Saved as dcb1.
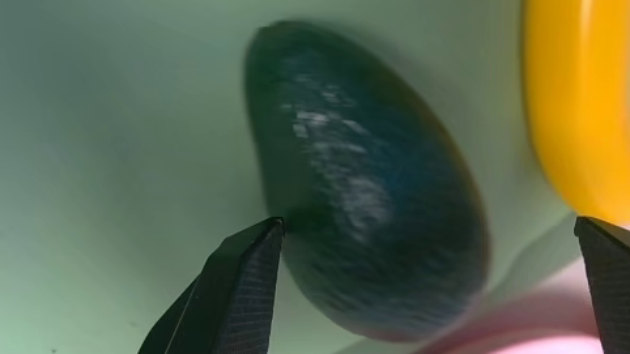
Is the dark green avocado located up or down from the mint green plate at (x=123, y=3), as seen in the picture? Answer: down
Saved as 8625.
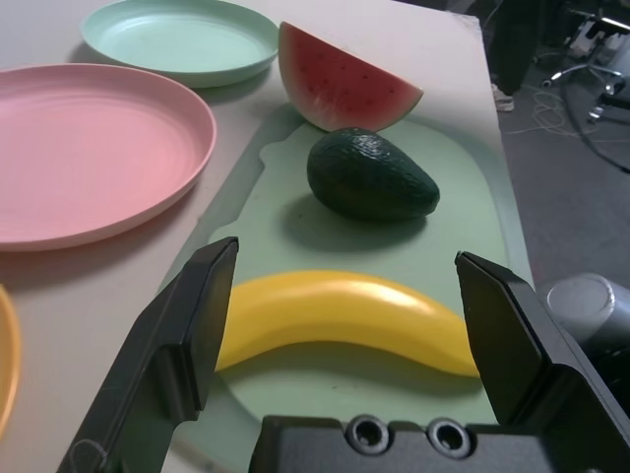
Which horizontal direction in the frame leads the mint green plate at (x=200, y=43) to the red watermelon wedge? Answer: right
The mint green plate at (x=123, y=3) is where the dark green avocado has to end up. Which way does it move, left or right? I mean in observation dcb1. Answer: left
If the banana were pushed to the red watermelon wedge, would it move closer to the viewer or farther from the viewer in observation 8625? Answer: farther
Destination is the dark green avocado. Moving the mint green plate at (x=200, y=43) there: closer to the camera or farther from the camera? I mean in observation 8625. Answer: closer
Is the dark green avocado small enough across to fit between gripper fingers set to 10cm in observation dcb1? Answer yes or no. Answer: yes
